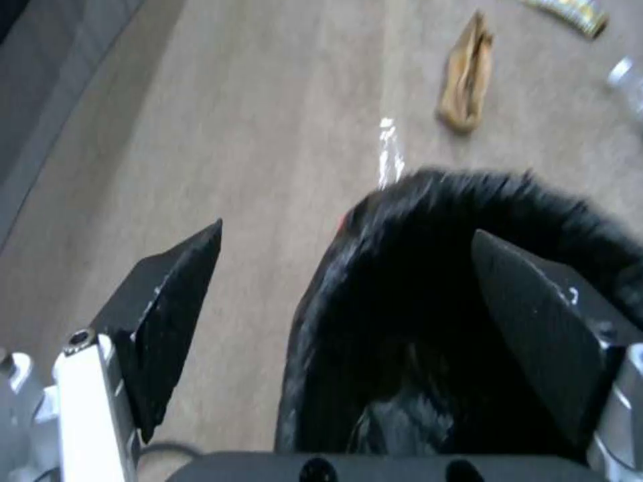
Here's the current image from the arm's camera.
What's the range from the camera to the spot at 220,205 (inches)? Seen from the camera, the spot at 220,205 lies at a depth of 21.3 inches.
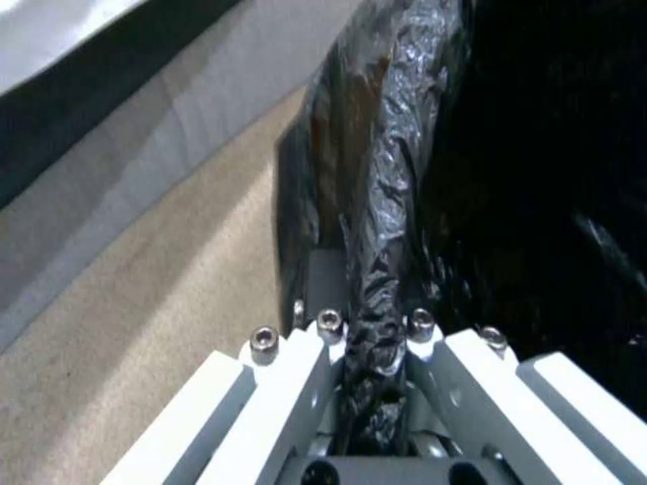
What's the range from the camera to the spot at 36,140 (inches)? Seen from the camera, the spot at 36,140 lies at a depth of 11.7 inches.
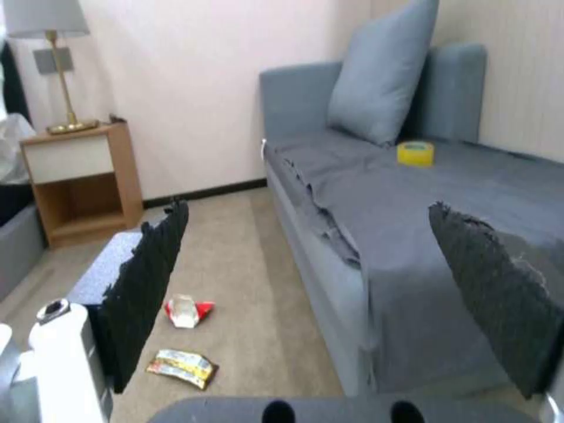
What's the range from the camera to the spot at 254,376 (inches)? Seen from the camera, the spot at 254,376 lies at a depth of 30.5 inches.
